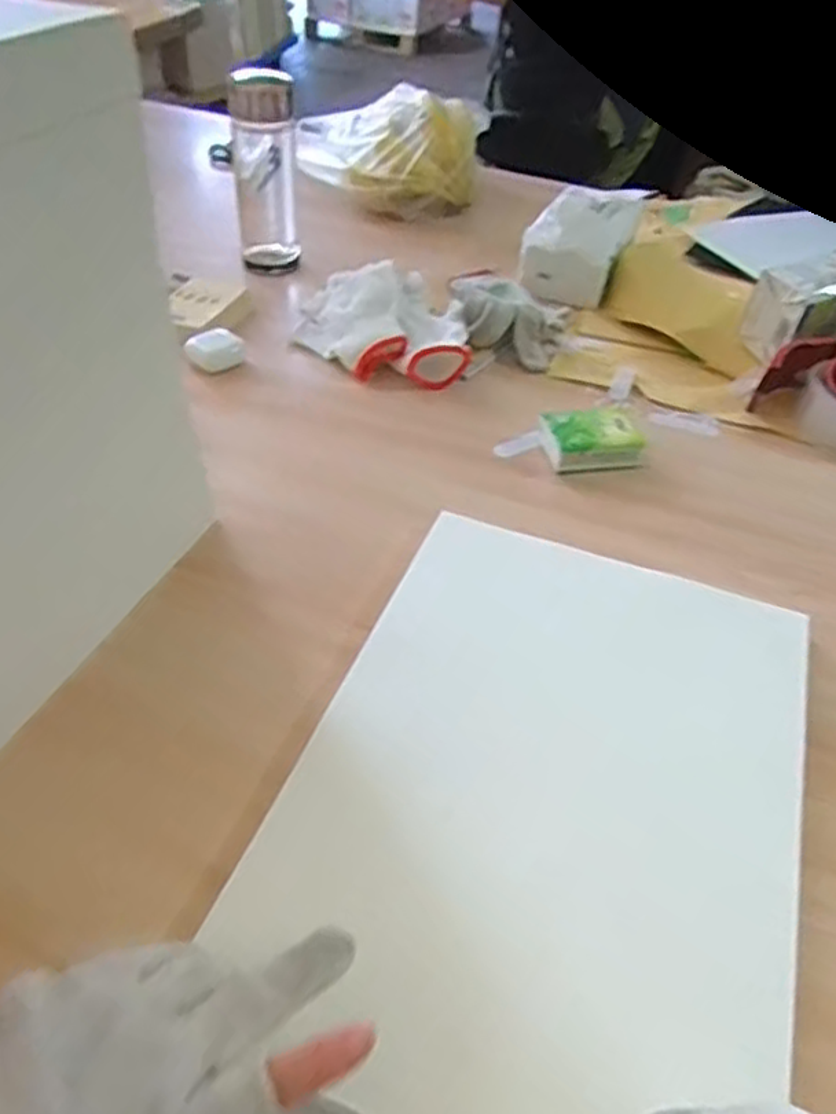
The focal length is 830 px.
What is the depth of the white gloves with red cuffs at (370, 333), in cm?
80.9
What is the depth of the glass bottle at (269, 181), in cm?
87.0
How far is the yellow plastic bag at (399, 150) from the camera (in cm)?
106.3
